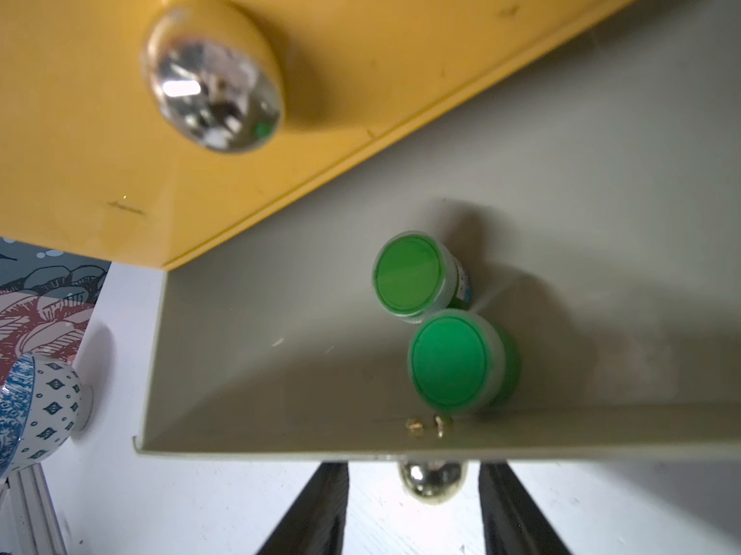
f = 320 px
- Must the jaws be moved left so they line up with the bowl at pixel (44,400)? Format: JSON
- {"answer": true}
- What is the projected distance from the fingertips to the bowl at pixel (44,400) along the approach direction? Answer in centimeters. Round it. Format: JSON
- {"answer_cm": 17}
